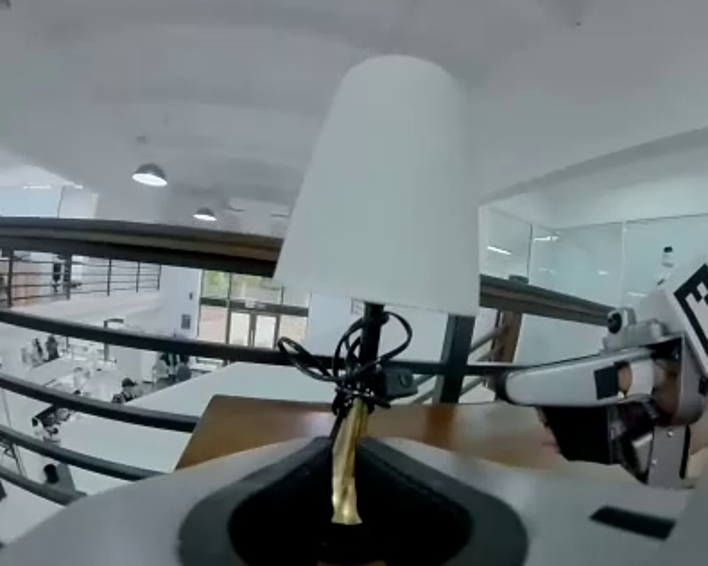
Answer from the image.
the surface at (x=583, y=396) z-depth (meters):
0.134
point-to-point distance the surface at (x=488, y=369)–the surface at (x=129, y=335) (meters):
0.841
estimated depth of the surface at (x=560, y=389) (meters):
0.143
